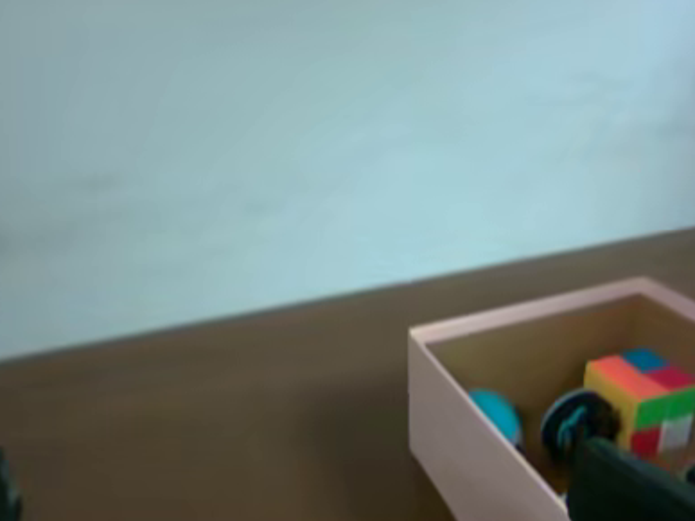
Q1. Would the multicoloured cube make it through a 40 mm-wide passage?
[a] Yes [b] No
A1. [b]

